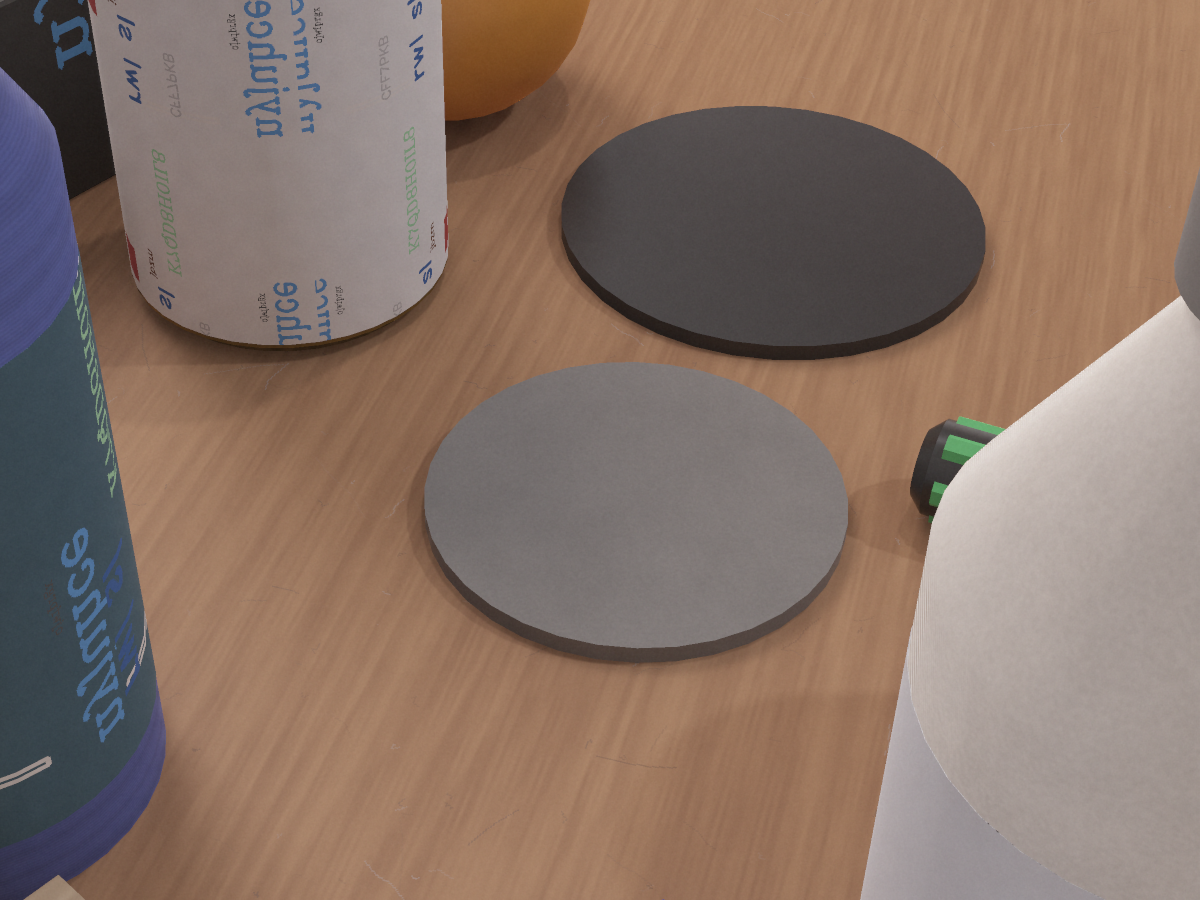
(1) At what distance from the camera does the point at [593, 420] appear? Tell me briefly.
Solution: 0.414 m, roughly.
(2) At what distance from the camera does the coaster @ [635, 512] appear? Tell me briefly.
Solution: 0.393 m, roughly.
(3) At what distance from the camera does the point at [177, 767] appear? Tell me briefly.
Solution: 0.345 m, roughly.
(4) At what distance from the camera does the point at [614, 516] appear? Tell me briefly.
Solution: 0.392 m, roughly.
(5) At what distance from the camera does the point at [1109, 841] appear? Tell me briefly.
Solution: 0.197 m, roughly.
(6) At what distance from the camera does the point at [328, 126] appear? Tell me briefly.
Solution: 0.397 m, roughly.
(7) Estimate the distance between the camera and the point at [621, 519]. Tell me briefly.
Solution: Roughly 0.391 m from the viewpoint.
